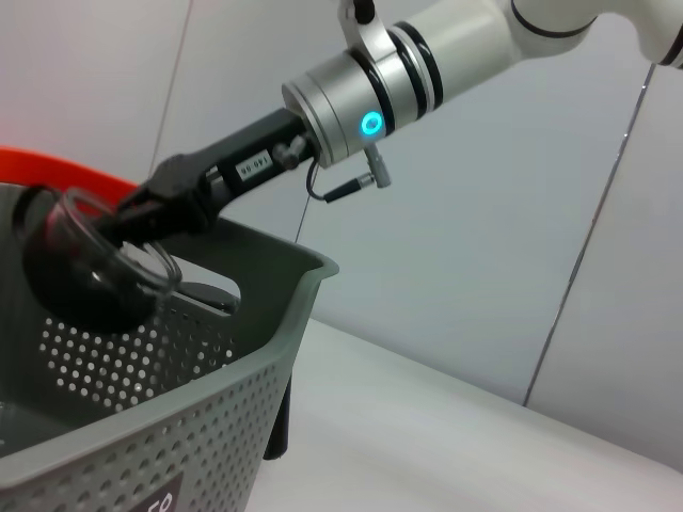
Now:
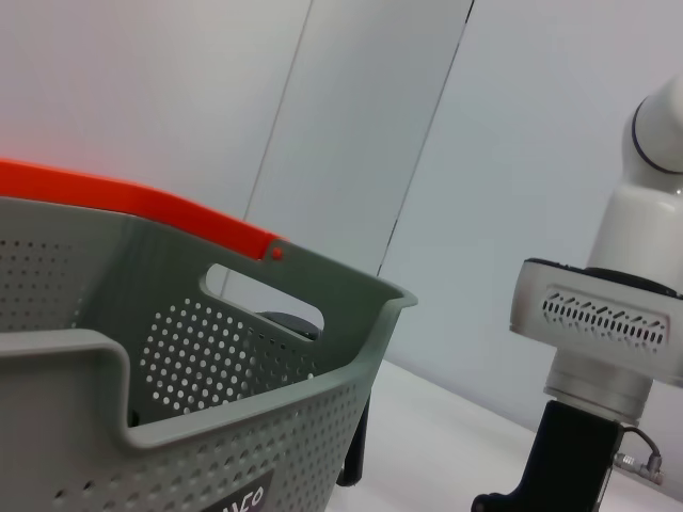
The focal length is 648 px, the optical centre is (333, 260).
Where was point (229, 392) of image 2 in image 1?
[142, 374]
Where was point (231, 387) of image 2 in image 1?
[143, 369]
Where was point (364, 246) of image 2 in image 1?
[286, 205]
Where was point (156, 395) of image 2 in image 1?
[60, 381]
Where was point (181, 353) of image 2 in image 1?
[84, 337]
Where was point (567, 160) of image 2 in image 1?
[487, 109]
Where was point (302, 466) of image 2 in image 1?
[218, 460]
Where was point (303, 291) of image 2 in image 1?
[216, 263]
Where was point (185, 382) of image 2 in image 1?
[91, 366]
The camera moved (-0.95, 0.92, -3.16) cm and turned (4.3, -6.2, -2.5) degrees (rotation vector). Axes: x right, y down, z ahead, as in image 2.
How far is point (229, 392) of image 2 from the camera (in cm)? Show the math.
Same point in image 1: (142, 374)
Lens distortion: small
Corrected for the turn = (142, 374) rotated by (-4.3, 6.2, 2.5) degrees = (208, 414)
Disparity in y = 414 - 392 = 22 px
Pixels from centre = 414 - 260 = 154 px
Depth = (focal length * move down - pixels from centre * move ahead) / disparity = (648 * 0.92 - 154 * (-3.16)) / 22 = (596.16 - (-486.64)) / 22 = 1082.8 / 22 = 49.2 cm
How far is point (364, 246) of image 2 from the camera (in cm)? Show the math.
Same point in image 1: (286, 205)
Lens distortion: small
Corrected for the turn = (286, 205) rotated by (-4.3, 6.2, 2.5) degrees = (358, 253)
Disparity in y = 253 - 246 = 7 px, too small to triangulate
Depth ~ 93.3 cm
